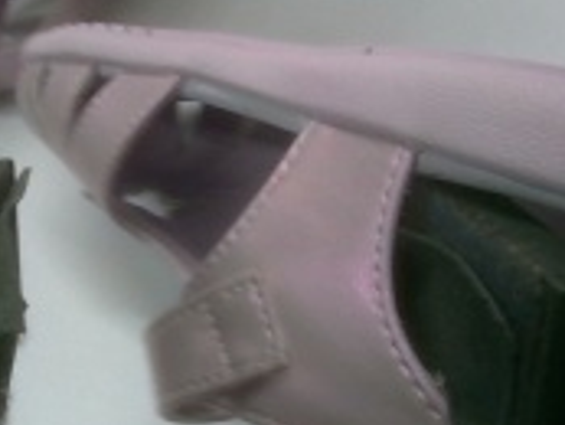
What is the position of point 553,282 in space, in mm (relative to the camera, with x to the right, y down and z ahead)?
(25, 7, 75)

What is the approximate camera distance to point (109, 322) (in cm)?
18.6

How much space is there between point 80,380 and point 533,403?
0.415ft

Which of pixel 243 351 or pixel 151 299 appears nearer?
pixel 243 351

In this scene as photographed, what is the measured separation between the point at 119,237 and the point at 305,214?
0.124 metres

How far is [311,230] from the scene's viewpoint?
0.291ft

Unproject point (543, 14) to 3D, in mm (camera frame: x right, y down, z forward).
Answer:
(70, -55, 208)

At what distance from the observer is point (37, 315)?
193 mm

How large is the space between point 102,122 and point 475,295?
8.1 cm

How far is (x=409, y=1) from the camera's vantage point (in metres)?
0.228

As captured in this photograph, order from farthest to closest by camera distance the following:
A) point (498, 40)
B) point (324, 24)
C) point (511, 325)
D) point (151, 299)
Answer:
point (324, 24)
point (498, 40)
point (151, 299)
point (511, 325)

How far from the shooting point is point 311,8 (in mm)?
241

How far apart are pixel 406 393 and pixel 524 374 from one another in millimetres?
12

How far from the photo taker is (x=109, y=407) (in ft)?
0.559

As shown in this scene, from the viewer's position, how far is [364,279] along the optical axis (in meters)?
0.086

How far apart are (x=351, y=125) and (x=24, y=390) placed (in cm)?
12.9

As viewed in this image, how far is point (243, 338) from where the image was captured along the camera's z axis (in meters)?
0.095

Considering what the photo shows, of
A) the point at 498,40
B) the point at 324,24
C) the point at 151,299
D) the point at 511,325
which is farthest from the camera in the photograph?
the point at 324,24

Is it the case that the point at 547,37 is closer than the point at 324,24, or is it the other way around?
the point at 547,37

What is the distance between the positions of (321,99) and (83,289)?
0.123m

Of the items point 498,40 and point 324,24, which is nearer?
point 498,40

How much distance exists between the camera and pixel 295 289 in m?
0.098

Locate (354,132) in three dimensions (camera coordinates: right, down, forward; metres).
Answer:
(0.009, -0.010, 0.092)
